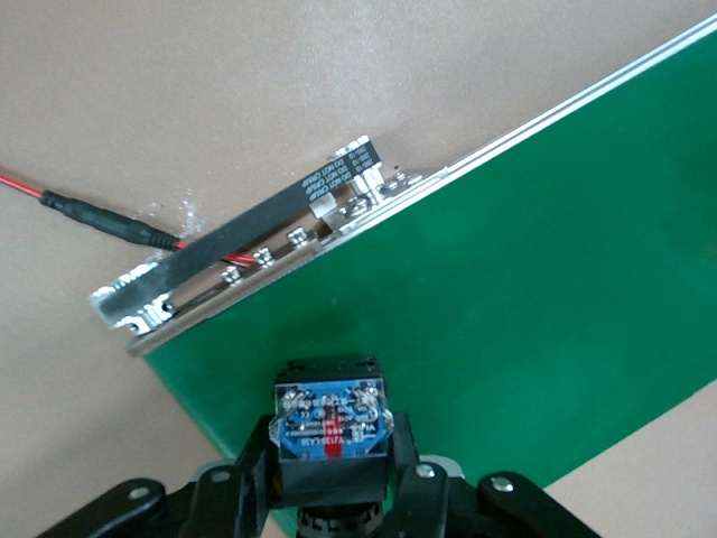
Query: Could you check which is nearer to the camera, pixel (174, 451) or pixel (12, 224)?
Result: pixel (12, 224)
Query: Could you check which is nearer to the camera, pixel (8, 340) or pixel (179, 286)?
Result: pixel (179, 286)
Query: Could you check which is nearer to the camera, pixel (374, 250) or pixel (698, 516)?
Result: pixel (374, 250)
